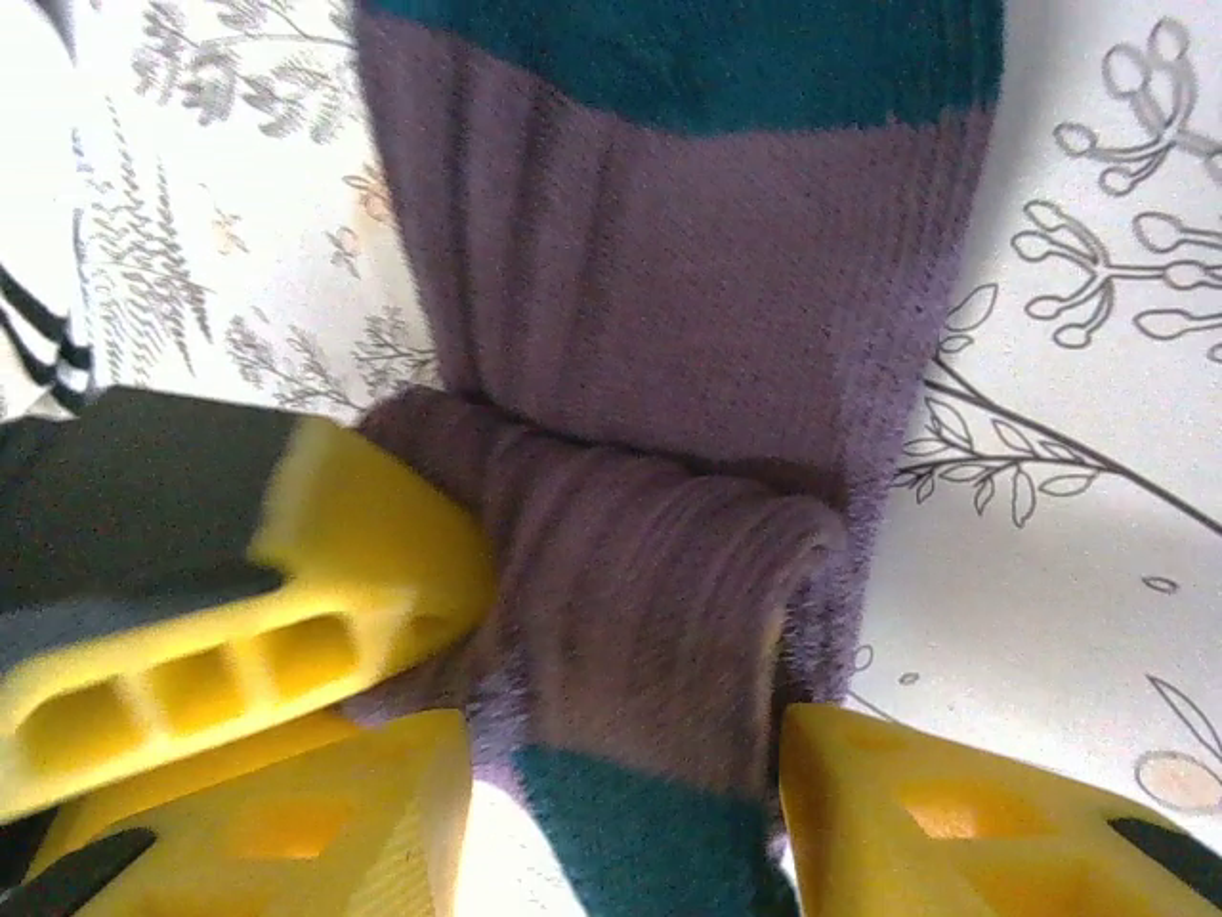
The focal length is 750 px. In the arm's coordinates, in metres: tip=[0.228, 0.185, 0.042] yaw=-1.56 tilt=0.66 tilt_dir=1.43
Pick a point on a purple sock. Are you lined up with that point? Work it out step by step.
Purple sock: at (659, 362)
Going straight down, the gripper lands at: (637, 731)
Offset right in the picture ≈ -0.015 m (measured parallel to the ground, though from here the point appears right of the landing spot)
Offset up in the picture ≈ 0.041 m
Picture right, in the arm's axes = (cos(yaw), sin(yaw)) = (cos(-1.56), sin(-1.56)) = (0.011, -1.000)
Picture up, in the arm's axes = (-sin(yaw), cos(yaw)) = (1.000, 0.011)
Move = offset right × picture right + offset up × picture up = -0.015 × (0.011, -1.000) + 0.041 × (1.000, 0.011) = (0.041, 0.015) m
New position = tip + move = (0.228, 0.185) + (0.041, 0.015) = (0.269, 0.200) m
Distance to move = √(0.041² + 0.015²) = 0.044 m
Lined up (within 0.02 m)? 0.044 ≥ 0.02, so no
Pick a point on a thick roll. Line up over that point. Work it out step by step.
Thick roll: at (650, 612)
Going straight down, the gripper lands at: (637, 731)
Offset right in the picture ≈ -0.001 m
Offset up in the picture ≈ 0.015 m
Picture right, in the arm's axes = (cos(yaw), sin(yaw)) = (cos(-1.56), sin(-1.56)) = (0.011, -1.000)
Picture up, in the arm's axes = (-sin(yaw), cos(yaw)) = (1.000, 0.011)
Move = offset right × picture right + offset up × picture up = -0.001 × (0.011, -1.000) + 0.015 × (1.000, 0.011) = (0.015, 0.001) m
New position = tip + move = (0.228, 0.185) + (0.015, 0.001) = (0.243, 0.186) m
Distance to move = √(0.015² + 0.001²) = 0.015 m
Lined up already (within 0.02 m)? 0.015 < 0.02, so yes
